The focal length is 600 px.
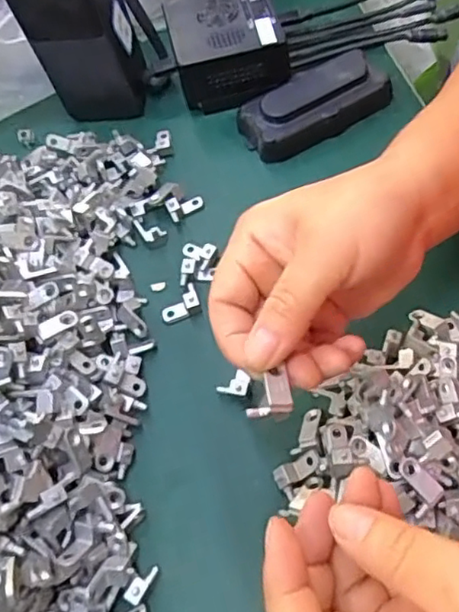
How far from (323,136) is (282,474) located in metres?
0.23

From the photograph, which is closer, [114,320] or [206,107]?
[114,320]

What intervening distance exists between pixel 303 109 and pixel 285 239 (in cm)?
17.1

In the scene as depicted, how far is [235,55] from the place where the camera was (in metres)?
0.39

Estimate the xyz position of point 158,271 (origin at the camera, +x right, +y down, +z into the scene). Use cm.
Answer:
(-4.3, -2.2, 38.4)

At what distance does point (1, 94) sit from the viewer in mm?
432

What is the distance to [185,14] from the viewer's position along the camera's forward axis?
40.8 centimetres

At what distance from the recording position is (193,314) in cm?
36.4

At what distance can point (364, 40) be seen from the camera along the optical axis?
0.43m

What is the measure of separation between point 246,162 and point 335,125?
0.222 feet

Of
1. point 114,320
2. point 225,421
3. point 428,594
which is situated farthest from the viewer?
point 114,320

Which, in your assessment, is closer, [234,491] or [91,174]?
[234,491]

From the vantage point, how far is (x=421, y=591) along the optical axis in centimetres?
18.5

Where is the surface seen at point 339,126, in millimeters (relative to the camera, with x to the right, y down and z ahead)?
(77, -126, 405)

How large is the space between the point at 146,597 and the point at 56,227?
0.20m

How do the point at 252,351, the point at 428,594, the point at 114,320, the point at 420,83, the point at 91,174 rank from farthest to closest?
the point at 420,83 → the point at 91,174 → the point at 114,320 → the point at 252,351 → the point at 428,594

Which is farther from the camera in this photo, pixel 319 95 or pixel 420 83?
pixel 420 83

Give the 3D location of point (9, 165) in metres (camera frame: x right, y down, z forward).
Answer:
(-0.146, -0.096, 0.419)

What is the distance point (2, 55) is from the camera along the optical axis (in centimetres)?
41.4

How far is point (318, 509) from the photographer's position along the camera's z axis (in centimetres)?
22.4

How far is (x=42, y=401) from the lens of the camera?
12.09 inches

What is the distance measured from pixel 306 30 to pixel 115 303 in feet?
0.82

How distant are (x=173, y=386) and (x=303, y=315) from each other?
0.415ft
